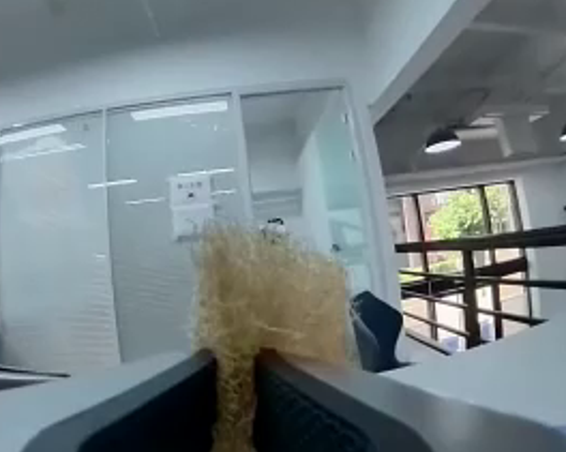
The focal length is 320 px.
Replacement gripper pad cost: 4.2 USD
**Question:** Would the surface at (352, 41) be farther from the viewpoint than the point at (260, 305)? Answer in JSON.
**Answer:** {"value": true}

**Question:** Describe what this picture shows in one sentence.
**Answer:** Two dark gripper jaws hold a tan, fibrous clump in a bright office-like room with glass partitions, a railing and a window.

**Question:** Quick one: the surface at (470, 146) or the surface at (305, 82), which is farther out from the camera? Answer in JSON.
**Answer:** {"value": "surface at (470, 146)"}

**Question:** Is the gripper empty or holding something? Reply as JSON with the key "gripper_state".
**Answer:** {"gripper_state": "holding something"}

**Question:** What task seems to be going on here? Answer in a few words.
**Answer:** Picking up or moving a fibrous clump

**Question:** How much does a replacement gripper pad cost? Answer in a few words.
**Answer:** 4.2 USD

